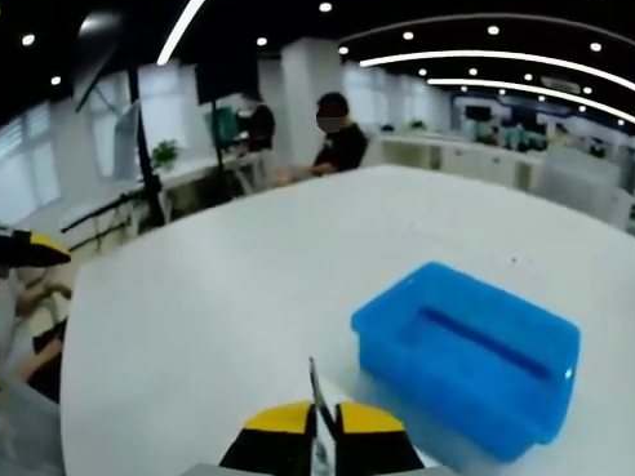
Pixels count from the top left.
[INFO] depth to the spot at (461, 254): 37.7 cm
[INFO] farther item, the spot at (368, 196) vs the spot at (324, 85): the spot at (324, 85)
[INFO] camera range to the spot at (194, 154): 366.5 cm
